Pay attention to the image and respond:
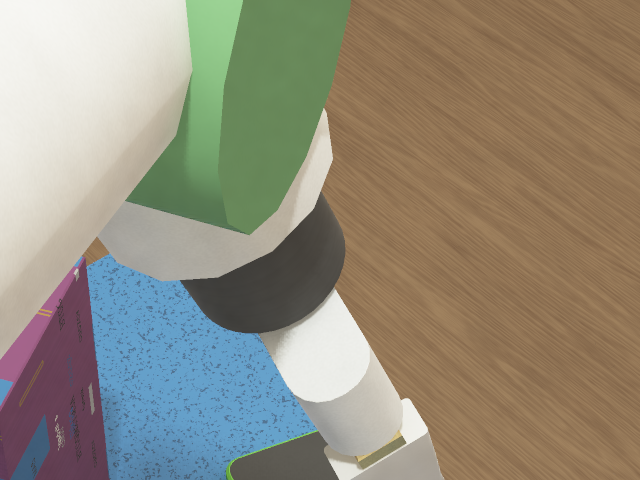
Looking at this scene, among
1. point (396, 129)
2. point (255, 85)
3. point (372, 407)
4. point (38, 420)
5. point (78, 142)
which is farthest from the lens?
point (396, 129)

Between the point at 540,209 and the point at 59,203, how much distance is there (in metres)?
1.834

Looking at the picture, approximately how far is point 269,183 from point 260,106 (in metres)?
0.028

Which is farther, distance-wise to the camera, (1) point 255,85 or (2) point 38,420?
(2) point 38,420

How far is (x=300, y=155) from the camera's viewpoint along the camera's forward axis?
0.391m

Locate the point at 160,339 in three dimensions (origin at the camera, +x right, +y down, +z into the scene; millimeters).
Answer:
(-89, 56, 930)

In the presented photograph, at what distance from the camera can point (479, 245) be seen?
2.007 metres

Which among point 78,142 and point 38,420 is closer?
point 78,142

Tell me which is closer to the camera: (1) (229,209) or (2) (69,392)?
(1) (229,209)

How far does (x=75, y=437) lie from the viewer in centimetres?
75.8

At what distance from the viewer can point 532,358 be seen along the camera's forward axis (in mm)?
1882

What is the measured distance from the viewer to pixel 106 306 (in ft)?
3.106

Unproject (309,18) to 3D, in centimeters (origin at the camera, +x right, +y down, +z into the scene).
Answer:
(-0.2, -4.9, 36.7)

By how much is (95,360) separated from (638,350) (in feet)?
4.026

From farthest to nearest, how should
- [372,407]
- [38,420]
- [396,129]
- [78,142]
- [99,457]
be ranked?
[396,129] > [99,457] > [38,420] > [372,407] > [78,142]

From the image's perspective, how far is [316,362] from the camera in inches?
17.42

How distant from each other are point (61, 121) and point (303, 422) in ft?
2.143

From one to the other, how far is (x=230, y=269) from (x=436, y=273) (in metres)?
1.575

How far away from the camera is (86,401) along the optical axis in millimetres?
762

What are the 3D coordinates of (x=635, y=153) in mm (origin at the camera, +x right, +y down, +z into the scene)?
(404, -111, 2130)

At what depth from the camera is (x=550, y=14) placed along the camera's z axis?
2.330 metres

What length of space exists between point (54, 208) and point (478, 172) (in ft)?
6.139

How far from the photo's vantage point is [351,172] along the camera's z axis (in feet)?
6.863
